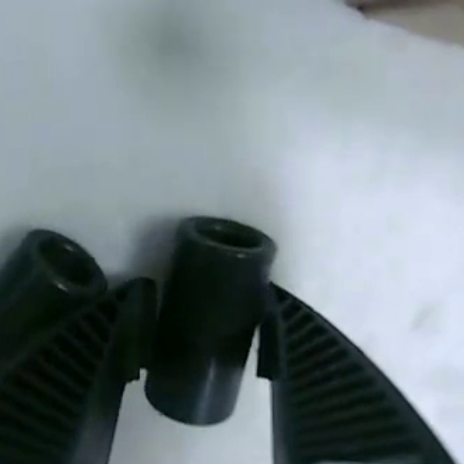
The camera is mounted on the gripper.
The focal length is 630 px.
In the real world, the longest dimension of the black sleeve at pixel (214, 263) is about 3.7 centimeters.
